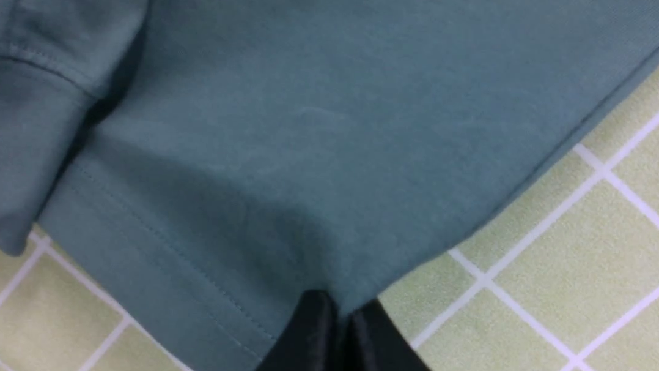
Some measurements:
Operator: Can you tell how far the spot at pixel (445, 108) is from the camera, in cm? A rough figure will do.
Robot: 16 centimeters
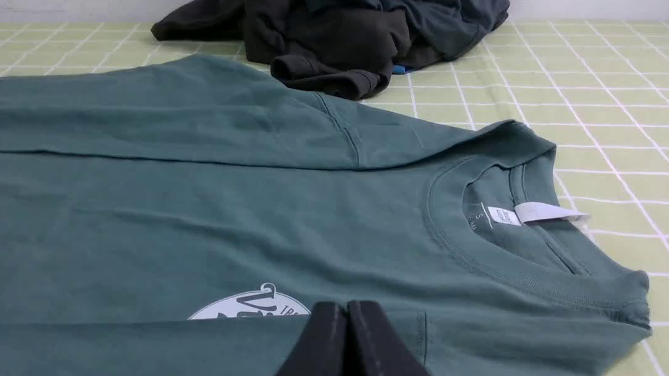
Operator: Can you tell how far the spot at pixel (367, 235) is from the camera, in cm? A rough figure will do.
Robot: 36 centimeters
